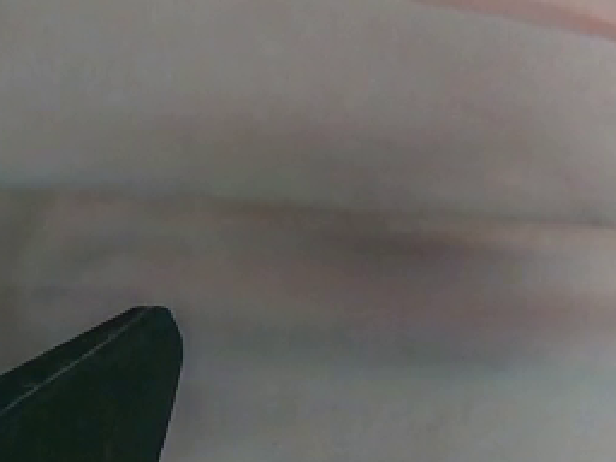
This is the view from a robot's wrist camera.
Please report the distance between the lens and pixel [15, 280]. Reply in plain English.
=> Seen from the camera, pixel [15, 280] lies at a depth of 16.0 cm.
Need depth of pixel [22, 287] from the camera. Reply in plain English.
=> Relative to the camera, pixel [22, 287] sits at a depth of 16.0 cm.
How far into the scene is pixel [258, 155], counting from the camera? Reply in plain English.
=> The camera is separated from pixel [258, 155] by 16.1 cm.
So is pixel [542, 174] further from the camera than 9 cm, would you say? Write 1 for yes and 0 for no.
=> 1
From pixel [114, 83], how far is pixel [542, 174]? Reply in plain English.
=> The vector from pixel [114, 83] to pixel [542, 174] has a length of 7.7 cm.
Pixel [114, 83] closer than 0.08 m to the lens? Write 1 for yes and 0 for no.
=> 0
